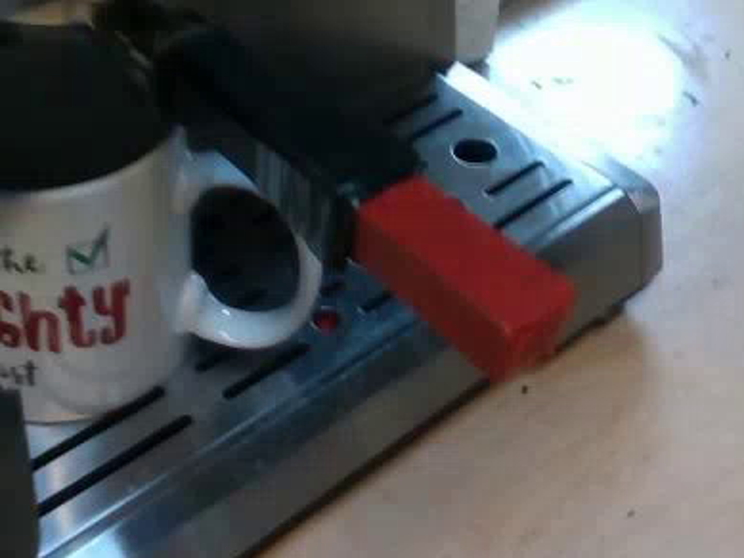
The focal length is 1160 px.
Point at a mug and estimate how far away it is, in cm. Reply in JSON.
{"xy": [54, 188], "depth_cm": 31.2}
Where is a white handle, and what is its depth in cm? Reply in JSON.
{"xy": [211, 320], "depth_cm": 38.0}
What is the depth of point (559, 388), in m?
0.46
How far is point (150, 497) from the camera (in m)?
0.35
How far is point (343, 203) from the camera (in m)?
0.24
